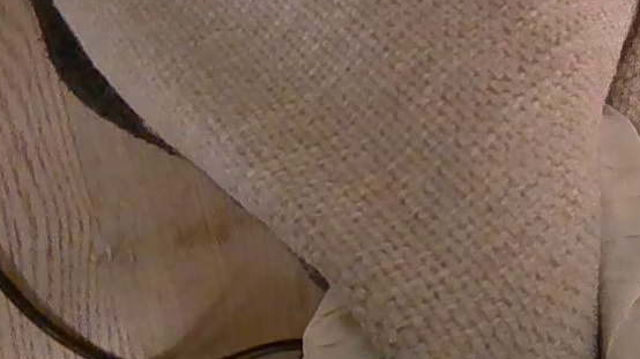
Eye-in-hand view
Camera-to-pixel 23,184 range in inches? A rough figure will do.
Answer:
21
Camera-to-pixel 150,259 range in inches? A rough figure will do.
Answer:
23
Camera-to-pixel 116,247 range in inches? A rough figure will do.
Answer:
22
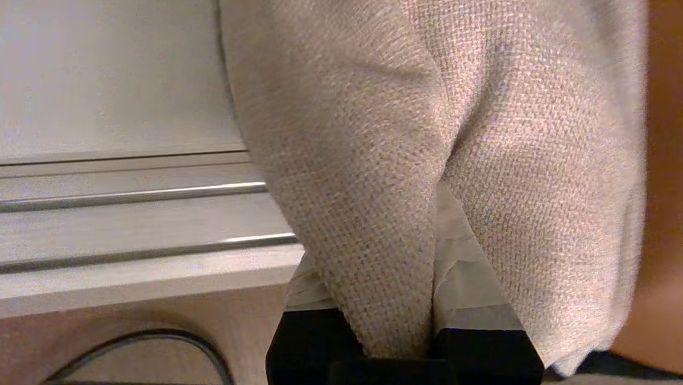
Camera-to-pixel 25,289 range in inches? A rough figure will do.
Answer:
10
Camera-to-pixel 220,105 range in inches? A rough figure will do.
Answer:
11
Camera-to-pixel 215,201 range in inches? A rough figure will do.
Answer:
11
